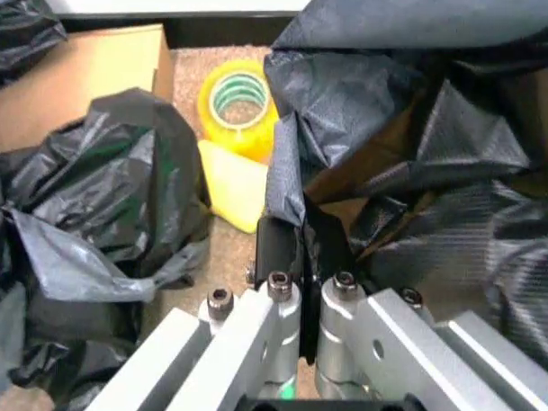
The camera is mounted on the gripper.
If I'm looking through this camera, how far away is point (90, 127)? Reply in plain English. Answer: From where the picture was taken, point (90, 127) is about 10.3 inches away.
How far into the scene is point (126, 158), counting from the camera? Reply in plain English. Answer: Point (126, 158) appears at a camera distance of 10.4 inches.
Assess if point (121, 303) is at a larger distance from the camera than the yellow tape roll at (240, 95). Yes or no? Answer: No
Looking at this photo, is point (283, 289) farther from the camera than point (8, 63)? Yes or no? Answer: No
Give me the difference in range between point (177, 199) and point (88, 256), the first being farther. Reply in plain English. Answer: Subtracting the depth of point (88, 256) from that of point (177, 199) gives 2.6 inches.
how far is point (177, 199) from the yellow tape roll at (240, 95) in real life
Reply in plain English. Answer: Going straight from the yellow tape roll at (240, 95) to point (177, 199) covers 7.6 inches.
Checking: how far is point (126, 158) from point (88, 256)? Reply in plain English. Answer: The straight-line distance between point (126, 158) and point (88, 256) is 2.9 inches.
